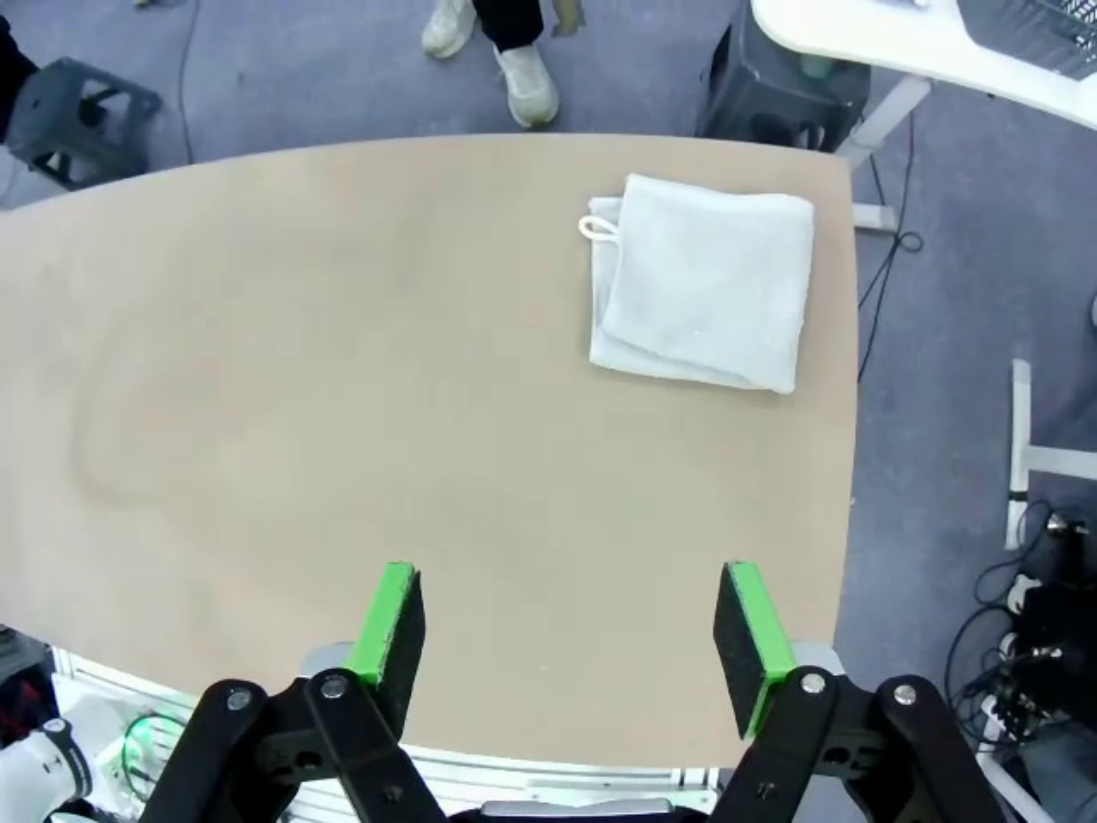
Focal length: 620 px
The folded cream-white towel measures 18.9 cm across.
The camera is separated from the folded cream-white towel by 50.1 cm.
